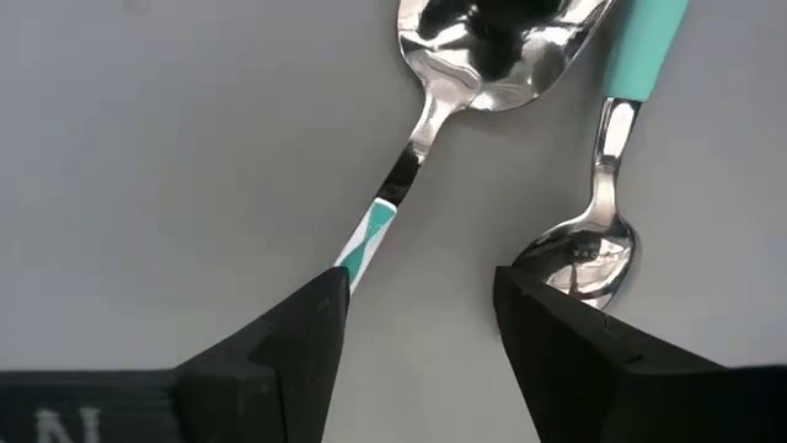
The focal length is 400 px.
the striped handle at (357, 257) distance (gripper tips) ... 0.02 metres
